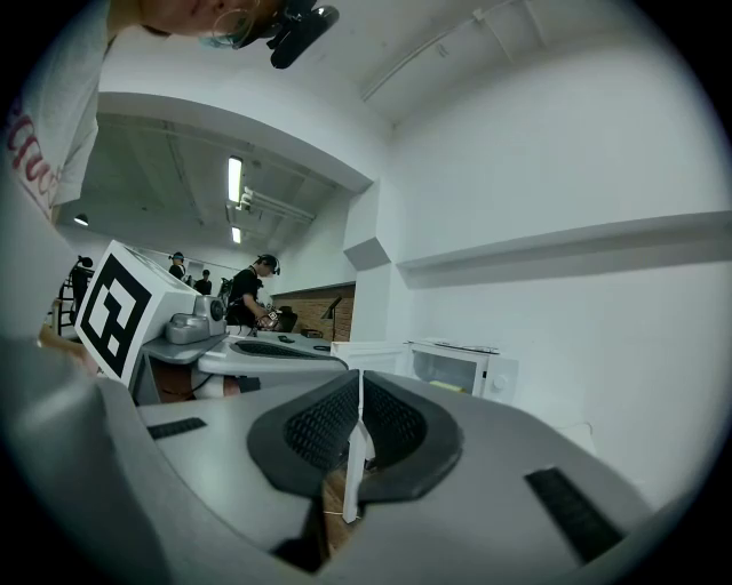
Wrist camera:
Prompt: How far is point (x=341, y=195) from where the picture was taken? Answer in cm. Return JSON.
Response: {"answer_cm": 237.3}

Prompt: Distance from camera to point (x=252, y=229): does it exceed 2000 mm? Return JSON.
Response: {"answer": true}

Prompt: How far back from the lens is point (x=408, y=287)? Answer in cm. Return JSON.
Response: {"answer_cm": 123.1}

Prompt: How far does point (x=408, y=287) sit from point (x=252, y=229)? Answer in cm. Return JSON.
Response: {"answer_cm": 452.5}

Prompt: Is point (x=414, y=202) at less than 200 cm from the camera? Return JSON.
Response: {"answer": true}

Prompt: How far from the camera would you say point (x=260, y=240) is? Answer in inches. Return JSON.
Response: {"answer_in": 204.7}

